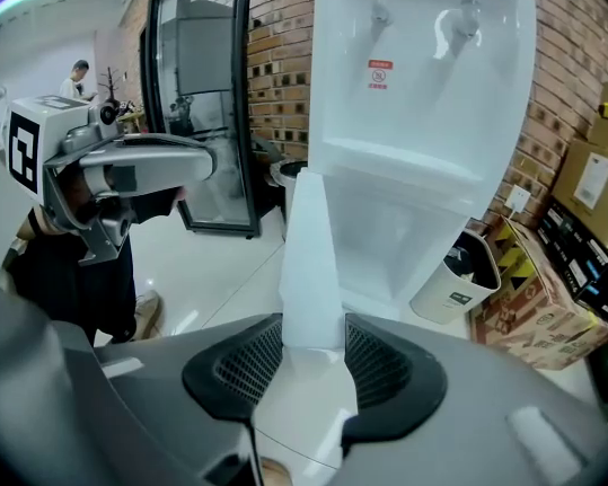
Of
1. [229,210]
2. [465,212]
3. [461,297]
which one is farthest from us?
[229,210]

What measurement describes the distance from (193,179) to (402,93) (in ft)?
0.902

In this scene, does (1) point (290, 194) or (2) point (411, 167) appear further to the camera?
(1) point (290, 194)

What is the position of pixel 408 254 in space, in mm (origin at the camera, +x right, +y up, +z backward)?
(225, -27, -329)

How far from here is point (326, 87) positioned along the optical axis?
186mm

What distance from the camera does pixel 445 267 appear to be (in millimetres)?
334

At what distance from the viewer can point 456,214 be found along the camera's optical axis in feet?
0.727

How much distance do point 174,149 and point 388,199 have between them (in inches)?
11.40

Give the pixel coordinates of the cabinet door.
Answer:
[310, 245]

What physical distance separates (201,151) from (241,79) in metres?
0.469

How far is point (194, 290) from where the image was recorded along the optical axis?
1.792 feet

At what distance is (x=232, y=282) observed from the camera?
57.6 centimetres

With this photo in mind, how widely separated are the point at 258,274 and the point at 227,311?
167 millimetres

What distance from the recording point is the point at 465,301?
33.8cm

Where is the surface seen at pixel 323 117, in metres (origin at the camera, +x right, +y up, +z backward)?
(0.027, 0.187, -0.215)

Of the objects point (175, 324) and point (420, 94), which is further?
point (175, 324)

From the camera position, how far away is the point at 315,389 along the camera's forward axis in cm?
36.3

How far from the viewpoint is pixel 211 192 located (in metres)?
0.656
